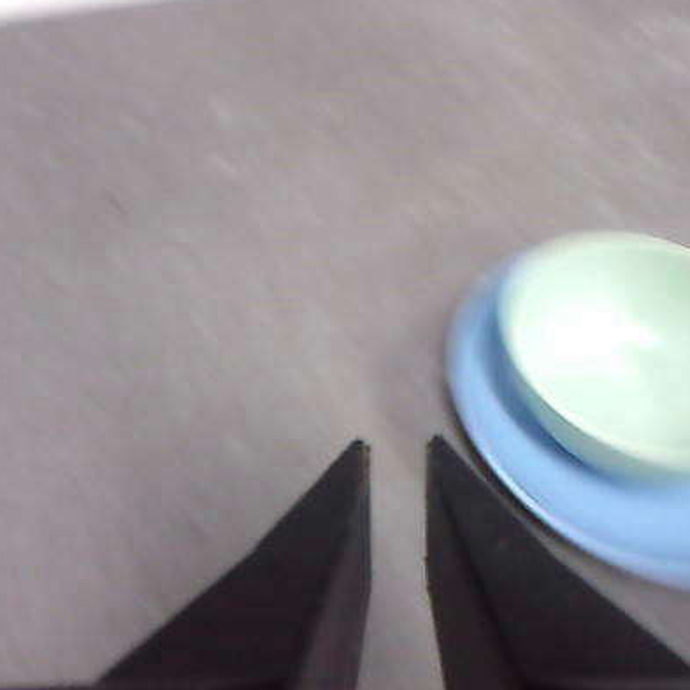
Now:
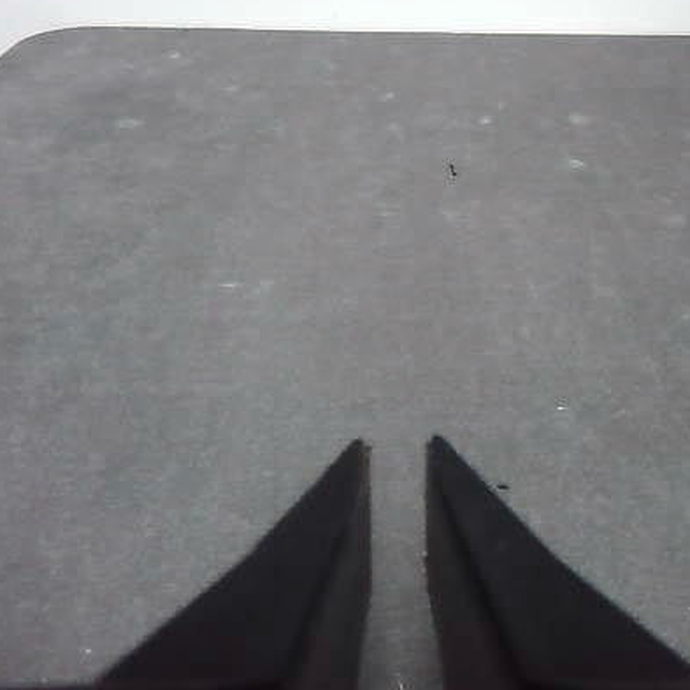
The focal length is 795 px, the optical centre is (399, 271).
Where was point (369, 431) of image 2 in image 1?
[76, 512]
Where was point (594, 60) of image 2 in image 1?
[226, 21]
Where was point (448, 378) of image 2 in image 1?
[135, 439]
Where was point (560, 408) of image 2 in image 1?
[228, 440]
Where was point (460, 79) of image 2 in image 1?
[98, 72]
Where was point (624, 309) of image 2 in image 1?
[271, 325]
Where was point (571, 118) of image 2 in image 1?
[211, 107]
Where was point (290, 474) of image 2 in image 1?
[17, 576]
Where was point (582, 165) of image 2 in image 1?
[225, 167]
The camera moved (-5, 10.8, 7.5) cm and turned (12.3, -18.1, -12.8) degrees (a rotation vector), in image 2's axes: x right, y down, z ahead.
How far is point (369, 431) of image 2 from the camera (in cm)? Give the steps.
Same point in image 1: (76, 512)
Lens distortion: small
With the camera's turn undone = (76, 512) rotated by (-12.3, 18.1, 12.8) degrees = (265, 631)
Shift in y = 631 - 431 = 200 px
Pixels from centre = 631 - 271 = 360 px
Depth = (focal length × move down - pixels from centre × move ahead) / shift = (795 × 10.8 - 360 × 7.5) / 200 = (8586 - 2700) / 200 = 5886 / 200 = 29.4 cm
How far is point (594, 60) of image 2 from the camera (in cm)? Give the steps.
Same point in image 1: (226, 21)
Lens distortion: small
With the camera's turn undone = (226, 21) rotated by (-12.3, 18.1, 12.8) degrees = (519, 198)
Shift in y = 198 - 60 = 138 px
Pixels from centre = 198 - 271 = -73 px
Depth = (focal length × move down - pixels from centre × move ahead) / shift = (795 × 10.8 - (-73) × 7.5) / 138 = (8586 - (-547.5)) / 138 = 9133.5 / 138 = 66.2 cm
